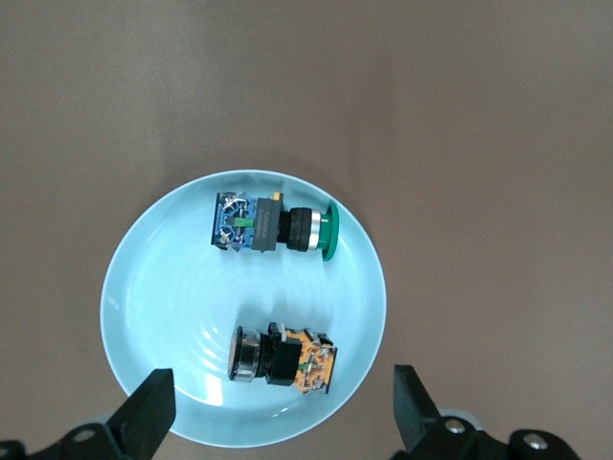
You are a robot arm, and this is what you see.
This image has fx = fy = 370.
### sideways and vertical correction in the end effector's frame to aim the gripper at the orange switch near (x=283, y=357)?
left by 6 millimeters, down by 23 millimeters

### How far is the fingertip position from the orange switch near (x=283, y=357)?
75 millimeters

